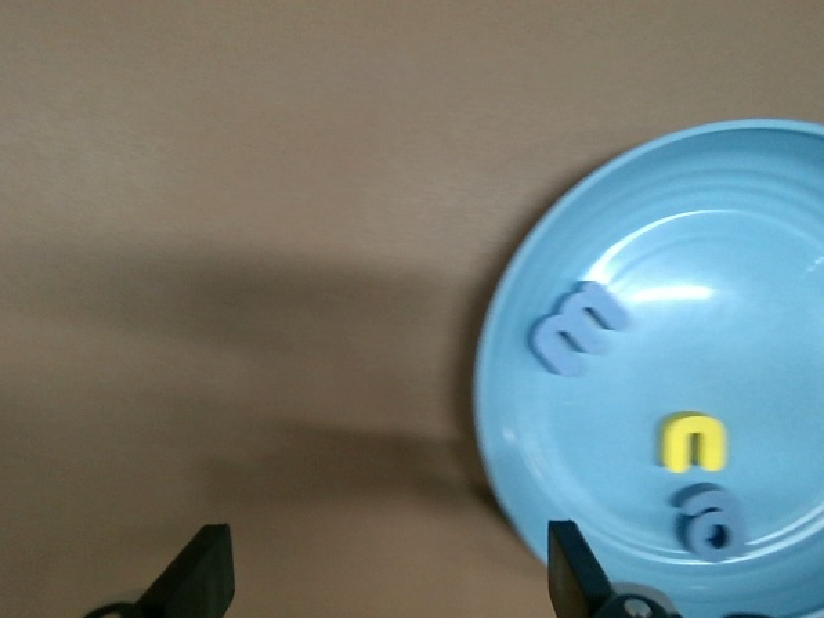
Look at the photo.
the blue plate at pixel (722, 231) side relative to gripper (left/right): right
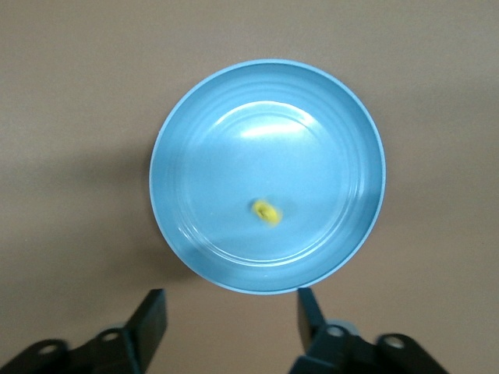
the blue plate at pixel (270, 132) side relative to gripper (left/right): right
